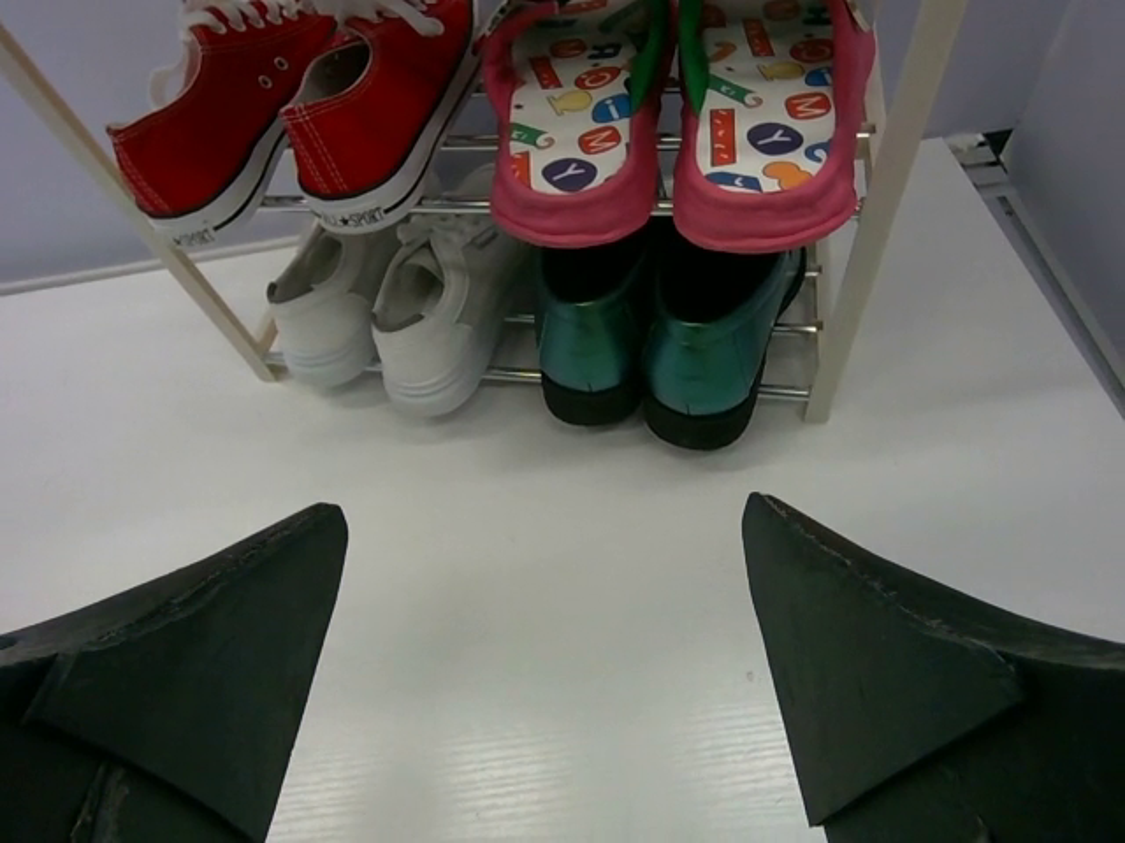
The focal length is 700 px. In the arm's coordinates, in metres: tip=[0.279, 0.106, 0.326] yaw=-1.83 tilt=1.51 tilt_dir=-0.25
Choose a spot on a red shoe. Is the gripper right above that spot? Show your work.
Red shoe: at (370, 118)
Going straight down, the gripper lands at: (652, 777)
Error right in the picture ≈ -0.102 m
Error up in the picture ≈ 0.263 m
Picture right, in the arm's axes = (cos(yaw), sin(yaw)) = (cos(-1.83), sin(-1.83)) = (-0.256, -0.967)
Picture up, in the arm's axes = (-sin(yaw), cos(yaw)) = (0.967, -0.256)
Move = error right × picture right + error up × picture up = -0.102 × (-0.256, -0.967) + 0.263 × (0.967, -0.256) = (0.280, 0.031) m
New position = tip + move = (0.279, 0.106) + (0.280, 0.031) = (0.559, 0.137) m
Length of the move = √(0.280² + 0.031²) = 0.282 m
Lined up (within 0.02 m)? 0.282 ≥ 0.02, so no
